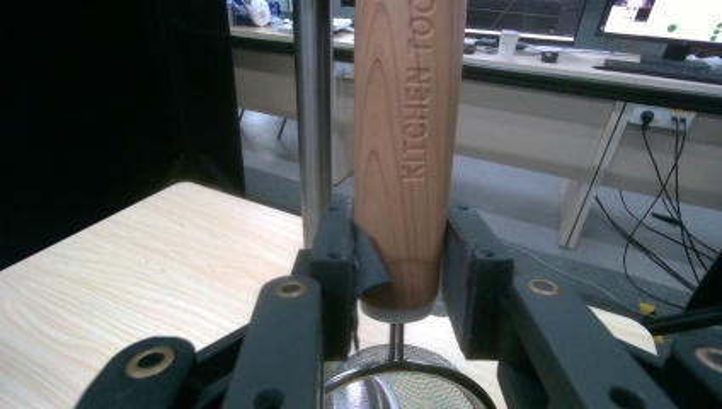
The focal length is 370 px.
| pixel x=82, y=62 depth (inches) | 42.1 |
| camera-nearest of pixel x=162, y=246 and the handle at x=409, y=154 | handle at x=409, y=154 |
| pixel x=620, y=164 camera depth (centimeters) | 146.5 |
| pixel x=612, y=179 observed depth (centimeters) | 150.7 |
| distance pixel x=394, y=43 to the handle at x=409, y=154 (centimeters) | 2.4 |
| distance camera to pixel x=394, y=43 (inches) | 3.1 |
